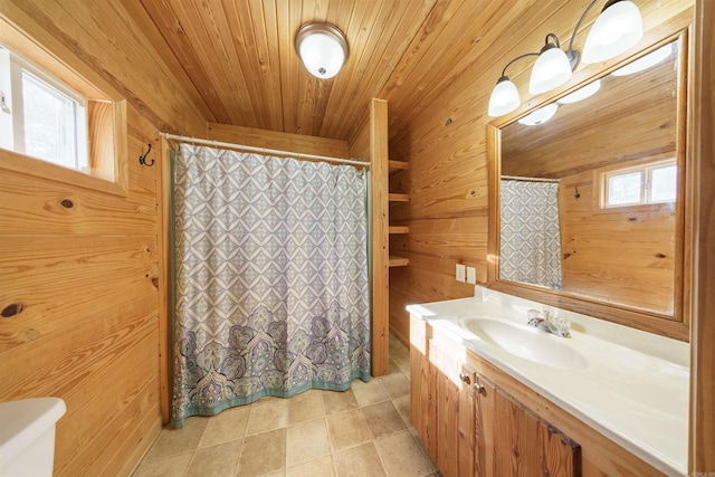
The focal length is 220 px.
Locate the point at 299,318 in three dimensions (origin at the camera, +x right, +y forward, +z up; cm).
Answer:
(-41, 158, -58)

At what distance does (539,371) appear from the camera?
0.65 m

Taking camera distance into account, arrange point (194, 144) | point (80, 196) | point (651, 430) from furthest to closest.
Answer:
point (194, 144) → point (80, 196) → point (651, 430)

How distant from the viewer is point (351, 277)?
171 centimetres

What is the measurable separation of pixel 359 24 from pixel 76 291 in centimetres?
174

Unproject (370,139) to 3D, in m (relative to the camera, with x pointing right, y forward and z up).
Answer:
(0.11, 1.82, 0.82)

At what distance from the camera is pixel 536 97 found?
1.05 m

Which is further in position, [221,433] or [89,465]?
[221,433]

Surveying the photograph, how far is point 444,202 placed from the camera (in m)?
1.64

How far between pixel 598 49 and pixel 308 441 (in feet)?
7.02

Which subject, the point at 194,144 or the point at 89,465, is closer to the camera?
the point at 89,465

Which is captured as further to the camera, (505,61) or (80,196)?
(505,61)

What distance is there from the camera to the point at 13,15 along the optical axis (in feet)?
2.10

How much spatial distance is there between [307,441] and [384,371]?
0.75 metres

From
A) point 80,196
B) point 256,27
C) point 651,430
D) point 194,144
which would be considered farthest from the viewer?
point 194,144

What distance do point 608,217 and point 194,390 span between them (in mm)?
2289

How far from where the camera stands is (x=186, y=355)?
1359 millimetres

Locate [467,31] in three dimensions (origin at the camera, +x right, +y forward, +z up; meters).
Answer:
(0.59, 1.18, 1.10)

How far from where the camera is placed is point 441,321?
1.02 m

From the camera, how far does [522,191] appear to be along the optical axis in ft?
3.86

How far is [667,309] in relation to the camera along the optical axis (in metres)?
0.69

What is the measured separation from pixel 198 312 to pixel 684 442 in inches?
74.2

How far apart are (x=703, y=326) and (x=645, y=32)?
3.36 feet
